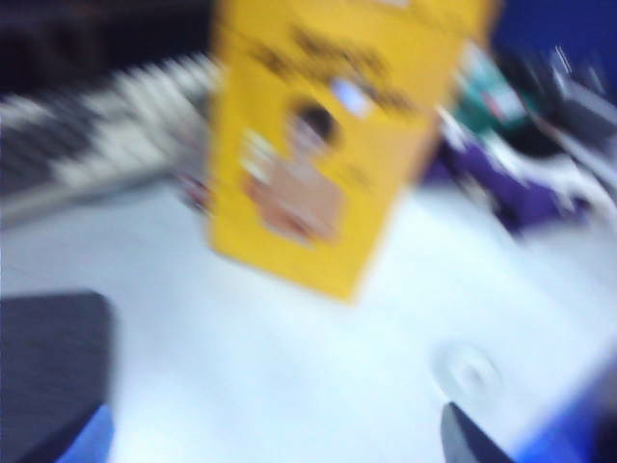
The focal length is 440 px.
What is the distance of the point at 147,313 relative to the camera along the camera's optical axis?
37.3cm

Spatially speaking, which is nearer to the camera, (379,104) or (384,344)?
(379,104)

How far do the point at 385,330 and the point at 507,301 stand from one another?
0.436 feet

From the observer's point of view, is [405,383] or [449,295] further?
[449,295]

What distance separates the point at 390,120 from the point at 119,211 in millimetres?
309

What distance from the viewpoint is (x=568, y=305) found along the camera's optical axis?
43.5 centimetres

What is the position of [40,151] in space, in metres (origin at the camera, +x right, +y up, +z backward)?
(-0.271, 0.079, -0.431)

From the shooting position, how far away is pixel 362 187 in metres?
0.306

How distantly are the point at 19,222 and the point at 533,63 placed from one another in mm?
588

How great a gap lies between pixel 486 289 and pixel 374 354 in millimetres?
143

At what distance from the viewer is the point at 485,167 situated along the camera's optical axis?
49.2cm

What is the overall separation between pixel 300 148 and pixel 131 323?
0.672 feet

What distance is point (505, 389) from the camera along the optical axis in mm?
365

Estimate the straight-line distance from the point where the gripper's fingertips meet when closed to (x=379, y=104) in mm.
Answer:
210

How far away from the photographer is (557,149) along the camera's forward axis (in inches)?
21.38

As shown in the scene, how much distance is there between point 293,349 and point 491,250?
0.248 m

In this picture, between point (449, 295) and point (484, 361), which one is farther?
point (449, 295)

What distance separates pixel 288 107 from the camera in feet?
0.941

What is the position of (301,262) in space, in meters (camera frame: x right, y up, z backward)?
(-0.014, -0.027, -0.384)

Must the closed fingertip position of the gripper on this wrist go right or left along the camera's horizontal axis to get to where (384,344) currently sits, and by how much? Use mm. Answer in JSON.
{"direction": "right", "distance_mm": 68}

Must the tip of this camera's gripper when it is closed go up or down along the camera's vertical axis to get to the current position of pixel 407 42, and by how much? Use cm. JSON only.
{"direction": "up", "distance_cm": 14.1}

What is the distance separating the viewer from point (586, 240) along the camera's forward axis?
1.650 feet

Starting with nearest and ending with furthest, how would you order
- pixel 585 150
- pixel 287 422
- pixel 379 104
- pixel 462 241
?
pixel 379 104 < pixel 287 422 < pixel 462 241 < pixel 585 150

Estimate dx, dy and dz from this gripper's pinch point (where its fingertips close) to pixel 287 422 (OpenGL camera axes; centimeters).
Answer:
(-1.2, -10.2, -23.1)

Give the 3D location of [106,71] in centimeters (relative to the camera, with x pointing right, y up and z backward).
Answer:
(-24.8, 19.0, -52.0)

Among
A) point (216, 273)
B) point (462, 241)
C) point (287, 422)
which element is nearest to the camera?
point (287, 422)

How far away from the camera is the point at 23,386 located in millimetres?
297
